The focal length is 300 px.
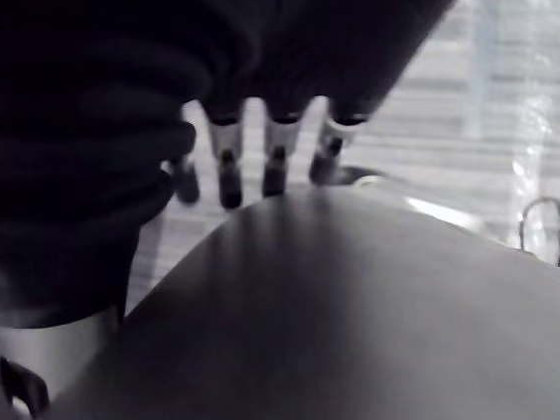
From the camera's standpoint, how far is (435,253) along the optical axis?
0.066 metres

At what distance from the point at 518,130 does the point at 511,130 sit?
0.035 feet

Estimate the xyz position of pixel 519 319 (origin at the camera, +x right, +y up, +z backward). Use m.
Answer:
(0.038, -0.017, -0.051)

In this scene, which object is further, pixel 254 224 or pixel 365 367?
pixel 254 224

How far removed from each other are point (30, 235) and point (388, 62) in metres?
0.076

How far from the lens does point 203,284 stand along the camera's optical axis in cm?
6.2

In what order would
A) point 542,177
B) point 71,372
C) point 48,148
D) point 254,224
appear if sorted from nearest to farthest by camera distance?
point 48,148 < point 71,372 < point 254,224 < point 542,177

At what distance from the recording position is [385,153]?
1.842 feet

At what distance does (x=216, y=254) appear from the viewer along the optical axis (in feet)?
0.234

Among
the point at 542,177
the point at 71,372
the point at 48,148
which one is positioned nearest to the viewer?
the point at 48,148

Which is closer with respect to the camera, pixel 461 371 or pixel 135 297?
pixel 461 371

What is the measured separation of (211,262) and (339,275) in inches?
1.15

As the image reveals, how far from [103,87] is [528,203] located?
64.2cm

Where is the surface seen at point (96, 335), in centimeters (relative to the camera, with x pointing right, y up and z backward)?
(-3.7, -2.5, -5.8)

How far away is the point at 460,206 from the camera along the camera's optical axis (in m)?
0.531

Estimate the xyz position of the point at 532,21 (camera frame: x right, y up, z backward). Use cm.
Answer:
(45.2, 33.8, -57.5)

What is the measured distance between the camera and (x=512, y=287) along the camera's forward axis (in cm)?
5.7

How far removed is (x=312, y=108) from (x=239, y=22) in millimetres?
575

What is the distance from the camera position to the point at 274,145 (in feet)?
0.536

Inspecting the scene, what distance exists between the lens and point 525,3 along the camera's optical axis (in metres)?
0.583

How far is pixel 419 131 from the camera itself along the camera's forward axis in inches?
22.11

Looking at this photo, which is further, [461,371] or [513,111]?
[513,111]

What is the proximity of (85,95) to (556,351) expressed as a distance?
73mm
